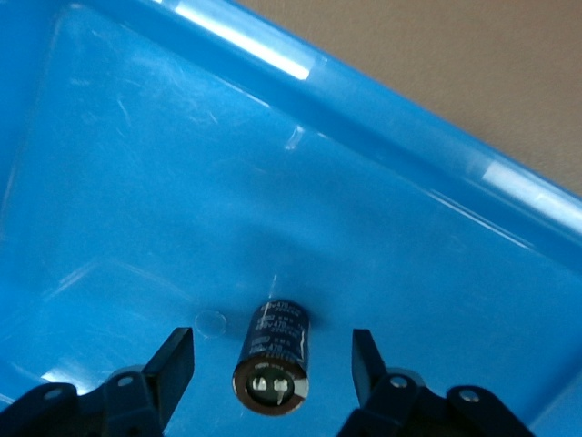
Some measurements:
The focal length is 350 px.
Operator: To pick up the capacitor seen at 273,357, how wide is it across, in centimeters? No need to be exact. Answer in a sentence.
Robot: The capacitor seen at 273,357 is approximately 3 centimeters in width.
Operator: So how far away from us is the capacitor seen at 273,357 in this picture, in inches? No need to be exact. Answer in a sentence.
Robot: The camera sees the capacitor seen at 273,357 at a depth of 5 inches.
